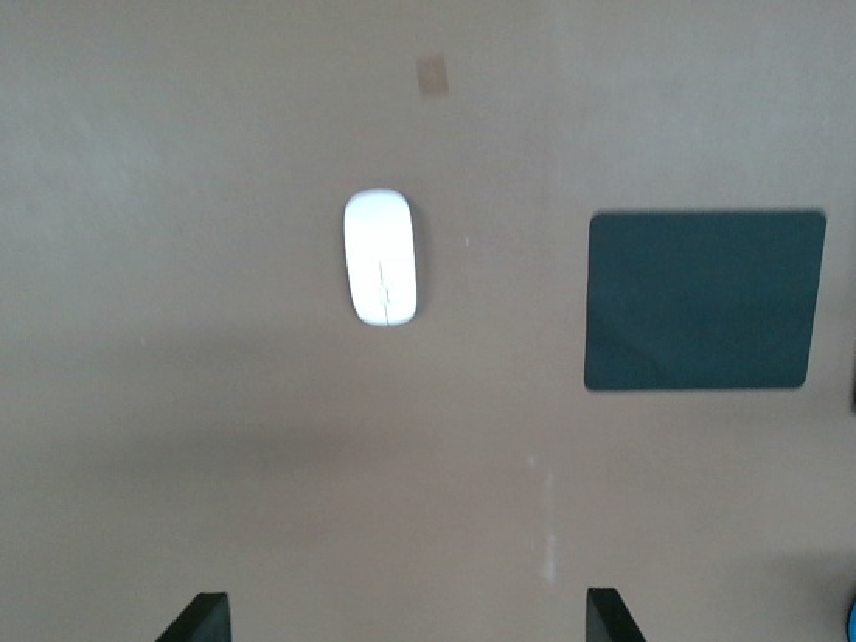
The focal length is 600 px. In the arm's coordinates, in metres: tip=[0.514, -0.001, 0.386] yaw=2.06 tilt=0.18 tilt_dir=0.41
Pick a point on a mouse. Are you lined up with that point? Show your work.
Mouse: pixel (379, 255)
Where the gripper would land: (443, 325)
Gap right in the picture ≈ -0.053 m
Gap up in the picture ≈ 0.064 m
Picture right, in the arm's axes = (cos(yaw), sin(yaw)) = (cos(2.06), sin(2.06)) = (-0.470, 0.883)
Picture up, in the arm's axes = (-sin(yaw), cos(yaw)) = (-0.883, -0.470)
Move = gap right × picture right + gap up × picture up = -0.053 × (-0.470, 0.883) + 0.064 × (-0.883, -0.470) = (-0.032, -0.077) m
New position = tip + move = (0.514, -0.001) + (-0.032, -0.077) = (0.482, -0.078) m
Length of the move = √((-0.032)² + (-0.077)²) = 0.083 m
Lined up (within 0.02 m)? 0.083 ≥ 0.02, so no
